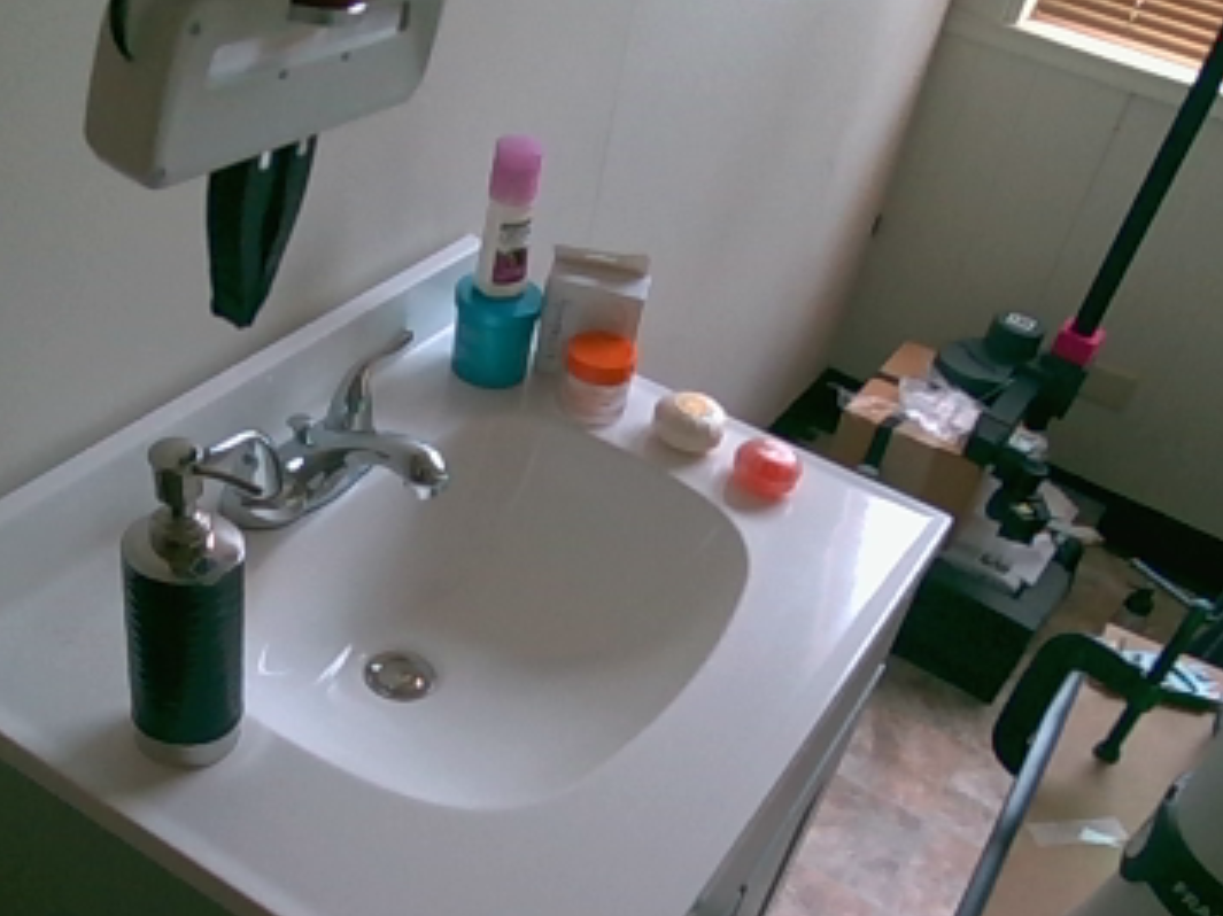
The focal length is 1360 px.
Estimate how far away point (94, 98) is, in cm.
52.4
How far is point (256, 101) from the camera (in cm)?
55.7
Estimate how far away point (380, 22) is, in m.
0.603
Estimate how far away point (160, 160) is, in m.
0.528
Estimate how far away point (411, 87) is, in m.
0.650
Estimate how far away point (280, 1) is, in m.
0.534
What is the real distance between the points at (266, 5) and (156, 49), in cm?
5.3
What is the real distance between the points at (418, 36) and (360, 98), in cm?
4.4
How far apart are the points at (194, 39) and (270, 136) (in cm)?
7.5
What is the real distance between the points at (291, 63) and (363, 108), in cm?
6.7
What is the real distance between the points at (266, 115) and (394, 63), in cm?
8.9
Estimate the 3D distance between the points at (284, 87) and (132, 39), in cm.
7.9
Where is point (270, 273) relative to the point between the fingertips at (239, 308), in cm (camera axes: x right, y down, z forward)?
1.8, -1.3, -1.4
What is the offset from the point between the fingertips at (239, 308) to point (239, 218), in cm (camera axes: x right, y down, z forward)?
0.9, -2.9, -4.7
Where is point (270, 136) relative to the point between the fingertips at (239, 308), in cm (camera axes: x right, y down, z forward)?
2.9, -5.2, -8.8
